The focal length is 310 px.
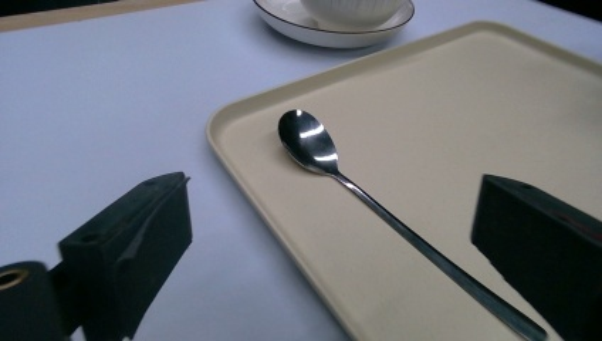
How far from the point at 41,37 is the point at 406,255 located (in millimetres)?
385

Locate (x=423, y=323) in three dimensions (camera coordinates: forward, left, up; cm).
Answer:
(14.8, -5.9, -7.3)

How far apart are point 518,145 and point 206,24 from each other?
32.8cm

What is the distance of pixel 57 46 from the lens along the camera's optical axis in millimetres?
293

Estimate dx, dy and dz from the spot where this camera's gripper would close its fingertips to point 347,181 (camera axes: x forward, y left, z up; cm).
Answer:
(8.8, -2.0, 0.1)

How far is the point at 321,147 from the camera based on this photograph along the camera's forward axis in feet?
0.680

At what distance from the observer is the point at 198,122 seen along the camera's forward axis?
0.236 metres

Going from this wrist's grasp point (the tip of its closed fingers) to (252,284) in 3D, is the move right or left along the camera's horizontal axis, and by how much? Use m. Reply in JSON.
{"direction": "left", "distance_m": 0.034}

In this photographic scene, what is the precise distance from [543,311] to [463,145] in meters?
0.185

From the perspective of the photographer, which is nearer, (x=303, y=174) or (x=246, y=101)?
(x=303, y=174)

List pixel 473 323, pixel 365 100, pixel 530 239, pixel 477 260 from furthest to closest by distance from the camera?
pixel 365 100
pixel 477 260
pixel 473 323
pixel 530 239

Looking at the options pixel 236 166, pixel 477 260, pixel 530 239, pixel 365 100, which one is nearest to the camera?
pixel 530 239

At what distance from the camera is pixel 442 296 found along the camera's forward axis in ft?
0.516

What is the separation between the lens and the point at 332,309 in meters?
0.140

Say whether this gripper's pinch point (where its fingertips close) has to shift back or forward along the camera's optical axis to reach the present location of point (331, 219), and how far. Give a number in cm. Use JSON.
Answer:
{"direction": "forward", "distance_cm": 7.0}

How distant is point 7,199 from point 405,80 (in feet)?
1.015

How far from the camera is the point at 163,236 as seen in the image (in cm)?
7.4

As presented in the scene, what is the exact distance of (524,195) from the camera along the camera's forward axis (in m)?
0.078

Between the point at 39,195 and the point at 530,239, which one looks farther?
the point at 39,195

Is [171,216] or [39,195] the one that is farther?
[39,195]

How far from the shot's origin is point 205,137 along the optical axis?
0.226 meters

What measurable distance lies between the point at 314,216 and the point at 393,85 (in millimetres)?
162

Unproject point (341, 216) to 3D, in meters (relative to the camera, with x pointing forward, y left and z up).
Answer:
(0.185, -0.024, -0.027)

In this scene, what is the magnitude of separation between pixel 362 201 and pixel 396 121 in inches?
3.50

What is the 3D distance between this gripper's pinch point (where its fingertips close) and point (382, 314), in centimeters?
7.8

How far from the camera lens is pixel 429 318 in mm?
149

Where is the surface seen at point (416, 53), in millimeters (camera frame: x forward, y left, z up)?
(320, -120, 123)
